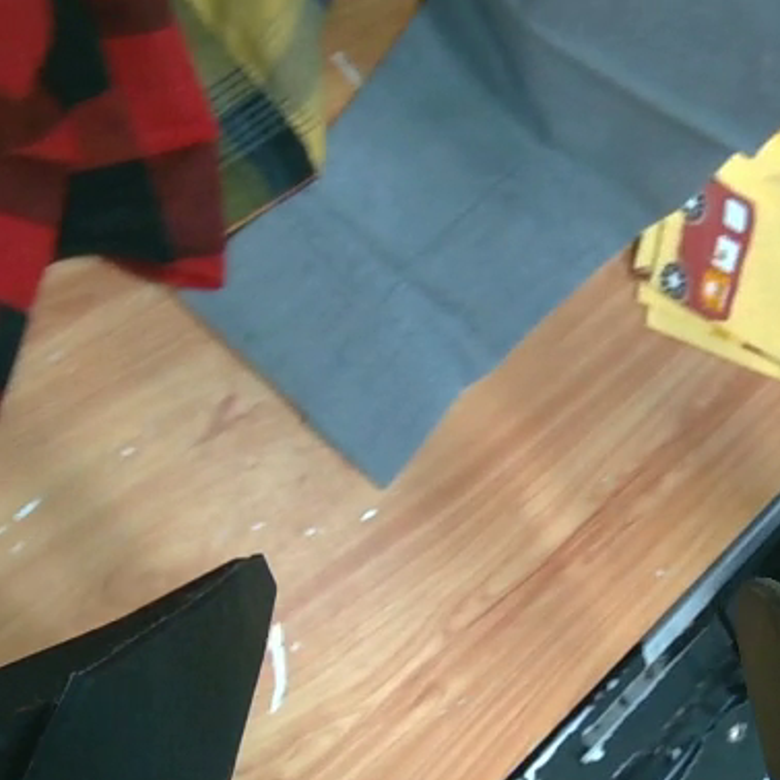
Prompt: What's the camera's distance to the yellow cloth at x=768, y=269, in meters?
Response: Roughly 0.468 metres from the viewpoint.

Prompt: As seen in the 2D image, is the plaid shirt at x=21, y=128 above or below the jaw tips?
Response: In the 2D image, the plaid shirt at x=21, y=128 is above the jaw tips.

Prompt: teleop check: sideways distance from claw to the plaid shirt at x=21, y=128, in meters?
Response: 0.117 metres left to line up with the plaid shirt at x=21, y=128.

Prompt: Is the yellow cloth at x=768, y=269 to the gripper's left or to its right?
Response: For the yellow cloth at x=768, y=269, it's right.

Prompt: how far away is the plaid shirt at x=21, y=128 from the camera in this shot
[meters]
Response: About 0.191 metres.

